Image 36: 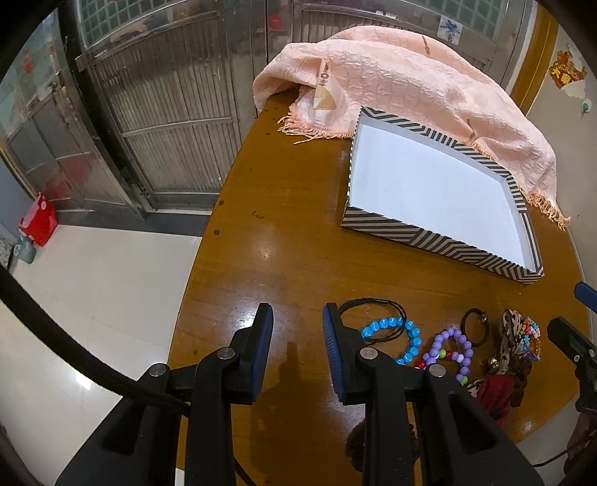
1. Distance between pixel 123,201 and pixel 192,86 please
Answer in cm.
92.0 centimeters
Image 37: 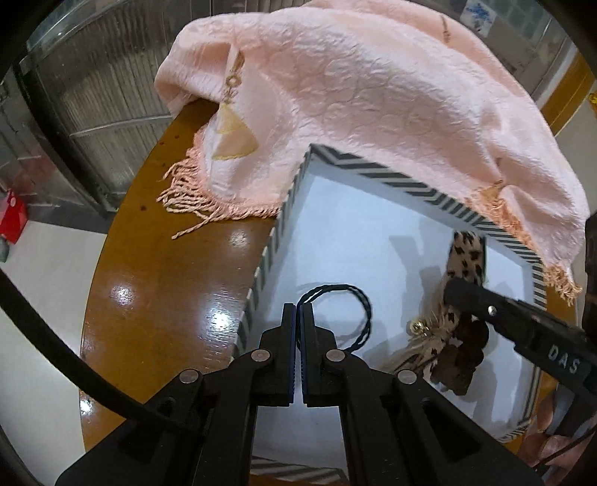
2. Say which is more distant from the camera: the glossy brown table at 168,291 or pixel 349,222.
pixel 349,222
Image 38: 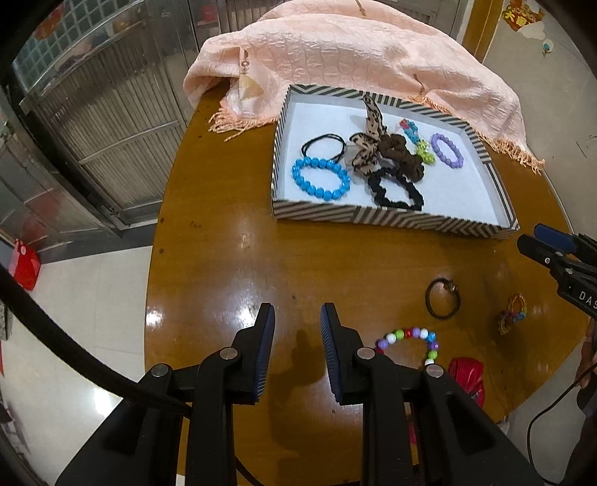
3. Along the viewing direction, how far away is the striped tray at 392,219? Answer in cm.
21.9 centimeters
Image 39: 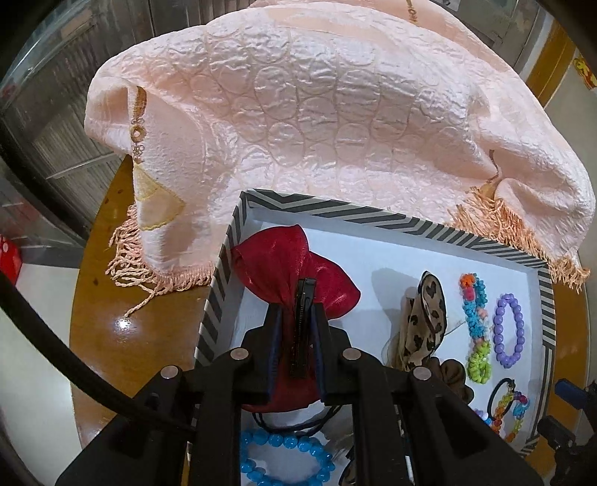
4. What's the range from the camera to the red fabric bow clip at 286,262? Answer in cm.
12.5 centimeters
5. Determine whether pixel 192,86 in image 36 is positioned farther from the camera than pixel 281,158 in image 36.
yes
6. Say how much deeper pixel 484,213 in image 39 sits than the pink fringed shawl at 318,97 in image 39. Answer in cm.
6.7 centimeters
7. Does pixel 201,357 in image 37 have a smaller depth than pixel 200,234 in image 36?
yes
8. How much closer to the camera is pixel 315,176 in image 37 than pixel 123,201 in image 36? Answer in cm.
90.6 centimeters
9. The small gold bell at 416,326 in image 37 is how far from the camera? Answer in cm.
15.6 centimeters
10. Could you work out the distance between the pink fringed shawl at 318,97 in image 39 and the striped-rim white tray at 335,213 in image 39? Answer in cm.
8.2 centimeters
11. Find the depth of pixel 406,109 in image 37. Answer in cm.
16.8 centimeters
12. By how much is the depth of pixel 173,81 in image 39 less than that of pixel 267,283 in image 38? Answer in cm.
9.7 centimeters
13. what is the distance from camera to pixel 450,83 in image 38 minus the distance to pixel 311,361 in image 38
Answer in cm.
10.8 centimeters
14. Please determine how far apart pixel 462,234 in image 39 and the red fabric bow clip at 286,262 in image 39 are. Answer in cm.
13.2 centimeters
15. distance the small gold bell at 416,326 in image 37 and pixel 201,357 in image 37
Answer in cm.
16.2 centimeters
